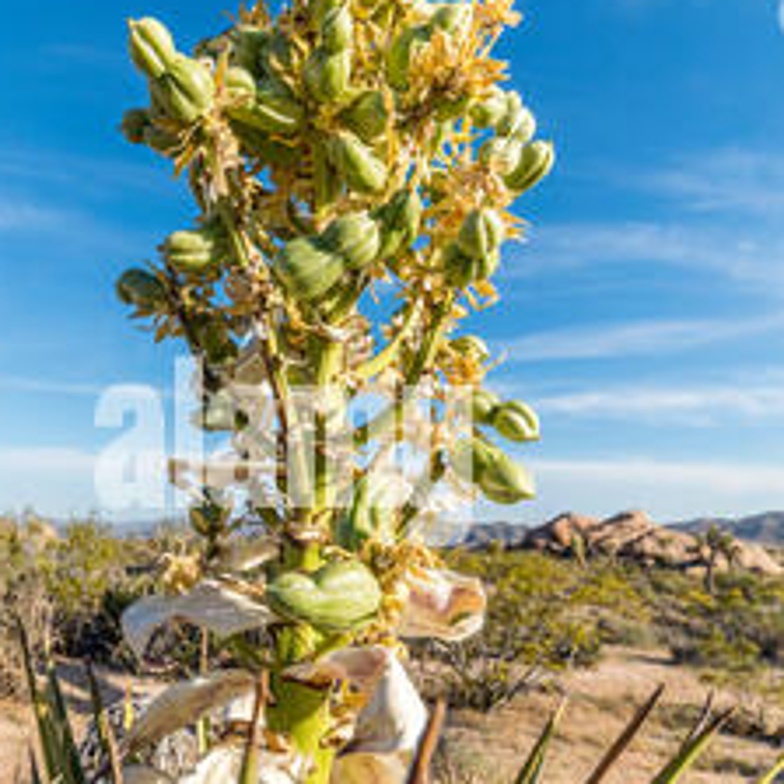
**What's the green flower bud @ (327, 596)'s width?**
Around 3.2 cm

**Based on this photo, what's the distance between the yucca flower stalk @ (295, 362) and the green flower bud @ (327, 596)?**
Around 16.3 cm

